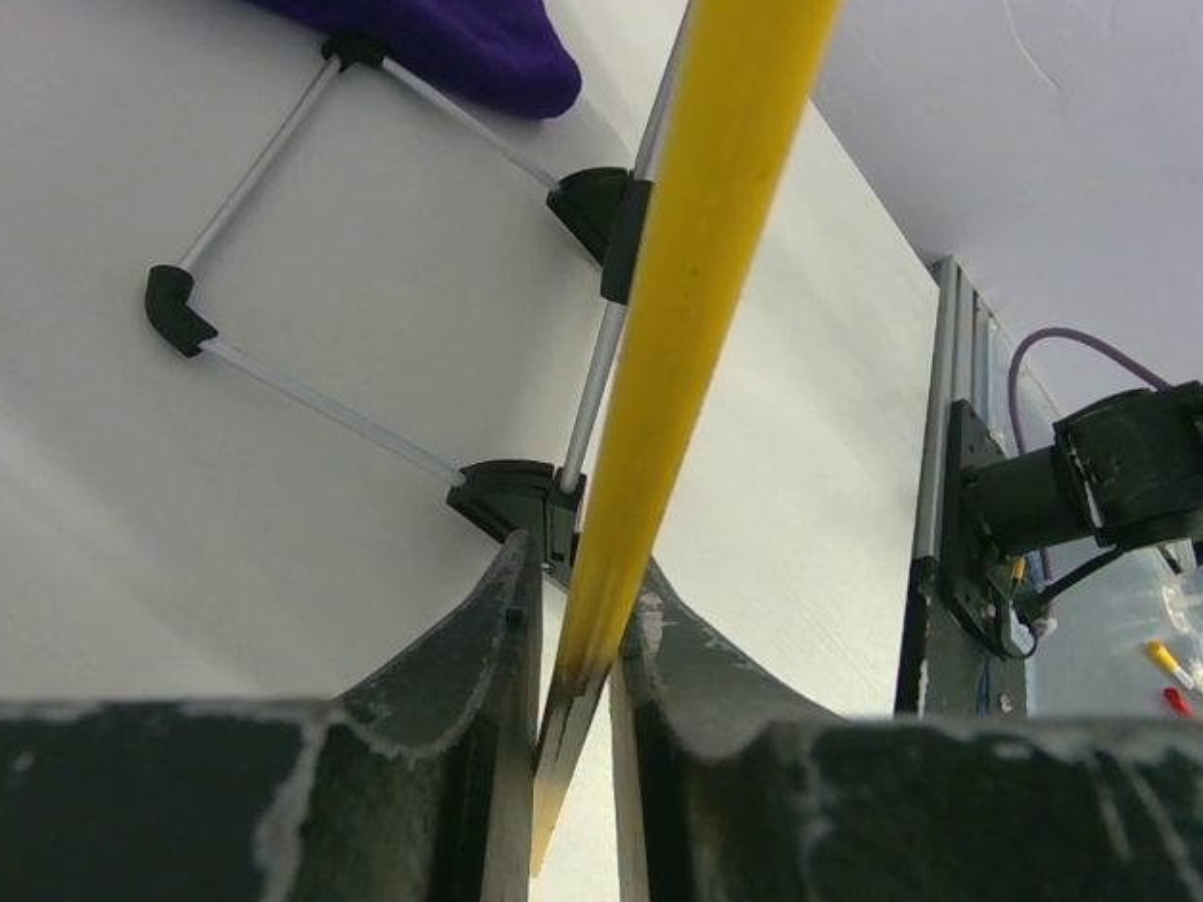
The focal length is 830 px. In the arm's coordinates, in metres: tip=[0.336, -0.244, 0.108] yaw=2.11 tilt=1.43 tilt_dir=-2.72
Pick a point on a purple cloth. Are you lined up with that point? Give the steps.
Purple cloth: pixel (467, 29)
Going straight down, the gripper lands at: (325, 662)
Offset right in the picture ~ 0.014 m
Offset up in the picture ~ 0.256 m
Picture right, in the arm's axes = (cos(yaw), sin(yaw)) = (cos(2.11), sin(2.11)) = (-0.513, 0.858)
Picture up, in the arm's axes = (-sin(yaw), cos(yaw)) = (-0.858, -0.513)
Move = offset right * picture right + offset up * picture up = 0.014 * (-0.513, 0.858) + 0.256 * (-0.858, -0.513) = (-0.227, -0.119) m
Target = tip + move = (0.336, -0.244) + (-0.227, -0.119) = (0.109, -0.363) m
Length of the move = sqrt((-0.227)**2 + (-0.119)**2) = 0.256 m
Lined up (within 0.02 m)? 0.256 >= 0.02, so no
